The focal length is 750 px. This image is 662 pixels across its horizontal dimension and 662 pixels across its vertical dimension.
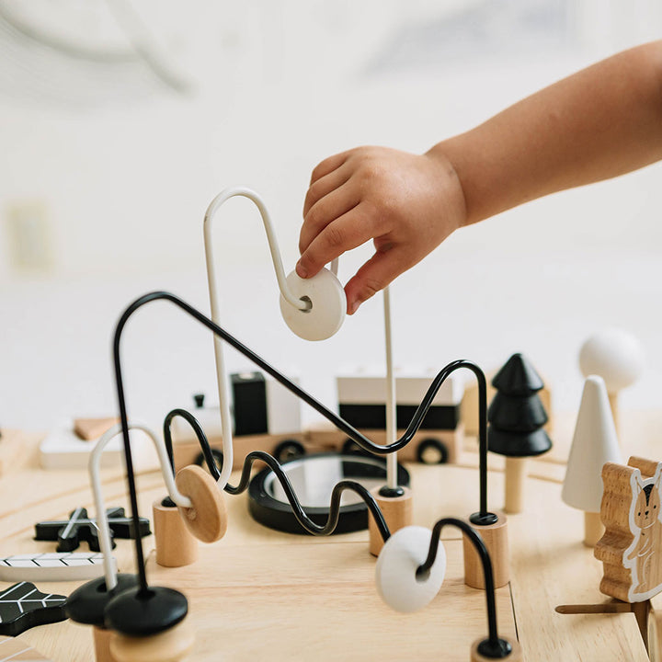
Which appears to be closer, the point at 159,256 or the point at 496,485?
the point at 496,485

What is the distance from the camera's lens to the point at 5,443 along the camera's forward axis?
2.41ft

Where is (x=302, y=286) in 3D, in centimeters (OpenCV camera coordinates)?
(-2, -2, 41)

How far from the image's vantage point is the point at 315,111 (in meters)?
1.55

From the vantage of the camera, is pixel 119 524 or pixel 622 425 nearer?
pixel 119 524

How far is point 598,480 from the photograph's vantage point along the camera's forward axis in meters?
0.48

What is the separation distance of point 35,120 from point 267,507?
53.4 inches

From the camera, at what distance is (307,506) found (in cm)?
56

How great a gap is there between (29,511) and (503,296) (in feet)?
3.83

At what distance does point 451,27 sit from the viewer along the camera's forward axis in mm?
1512

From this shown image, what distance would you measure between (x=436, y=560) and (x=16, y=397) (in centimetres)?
132

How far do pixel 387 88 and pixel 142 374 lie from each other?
29.4 inches

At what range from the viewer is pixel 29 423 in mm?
1359

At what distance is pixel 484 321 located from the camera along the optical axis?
154cm

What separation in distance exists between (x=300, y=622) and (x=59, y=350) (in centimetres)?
129

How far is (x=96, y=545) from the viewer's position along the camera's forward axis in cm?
52

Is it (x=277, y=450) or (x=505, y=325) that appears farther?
(x=505, y=325)

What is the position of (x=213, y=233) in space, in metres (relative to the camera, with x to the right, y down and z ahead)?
(-0.24, -0.20, 1.52)

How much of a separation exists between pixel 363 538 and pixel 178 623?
0.24 meters

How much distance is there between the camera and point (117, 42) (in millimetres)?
1544

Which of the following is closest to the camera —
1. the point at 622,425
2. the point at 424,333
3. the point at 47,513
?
the point at 47,513

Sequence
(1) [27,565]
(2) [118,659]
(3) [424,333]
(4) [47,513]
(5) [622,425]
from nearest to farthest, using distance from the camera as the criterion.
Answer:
(2) [118,659], (1) [27,565], (4) [47,513], (5) [622,425], (3) [424,333]

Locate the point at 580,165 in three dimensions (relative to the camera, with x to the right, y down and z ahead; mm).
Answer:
(149, -99, 450)
